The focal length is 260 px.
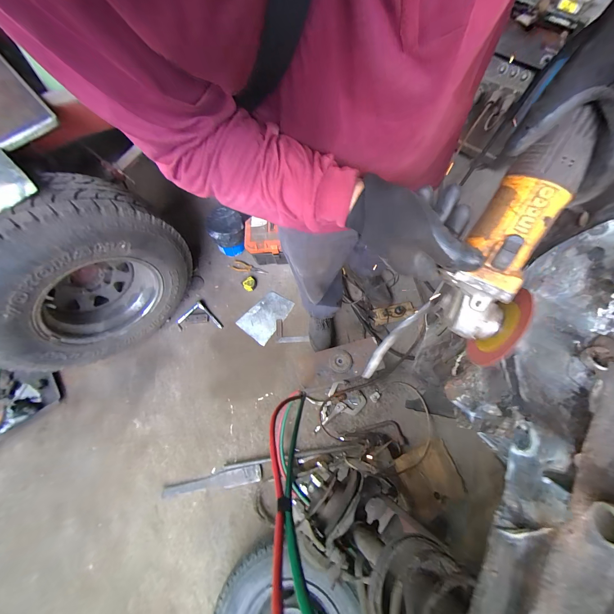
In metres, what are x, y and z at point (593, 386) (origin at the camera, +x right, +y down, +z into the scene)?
(0.331, 0.091, 0.305)

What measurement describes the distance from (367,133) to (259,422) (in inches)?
45.71

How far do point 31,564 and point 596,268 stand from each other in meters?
1.699

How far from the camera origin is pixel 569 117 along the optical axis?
23.2 cm

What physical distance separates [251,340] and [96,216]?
765mm

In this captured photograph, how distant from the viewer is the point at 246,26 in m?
0.177

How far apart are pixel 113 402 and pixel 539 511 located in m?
1.501

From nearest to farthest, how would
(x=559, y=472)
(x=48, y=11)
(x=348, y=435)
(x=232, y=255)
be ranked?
(x=48, y=11) < (x=559, y=472) < (x=348, y=435) < (x=232, y=255)

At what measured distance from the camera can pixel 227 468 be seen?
1.094 metres

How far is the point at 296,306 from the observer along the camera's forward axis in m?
1.356

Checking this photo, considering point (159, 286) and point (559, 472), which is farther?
point (159, 286)

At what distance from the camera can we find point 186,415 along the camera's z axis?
1.183 m

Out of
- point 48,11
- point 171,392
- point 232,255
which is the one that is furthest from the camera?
point 232,255

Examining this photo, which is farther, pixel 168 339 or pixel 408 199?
pixel 168 339

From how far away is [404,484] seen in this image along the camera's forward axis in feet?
3.173

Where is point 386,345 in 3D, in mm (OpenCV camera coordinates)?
(171, 84, 571)

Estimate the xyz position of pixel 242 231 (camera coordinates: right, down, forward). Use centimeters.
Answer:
(-33.3, -39.2, 136.9)

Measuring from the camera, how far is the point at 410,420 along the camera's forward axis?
3.700 ft

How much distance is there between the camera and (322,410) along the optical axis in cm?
113.3

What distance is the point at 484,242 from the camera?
0.269 meters

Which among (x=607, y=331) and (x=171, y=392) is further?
(x=171, y=392)

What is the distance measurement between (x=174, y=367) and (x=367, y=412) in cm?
92.7

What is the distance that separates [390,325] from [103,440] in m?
1.337
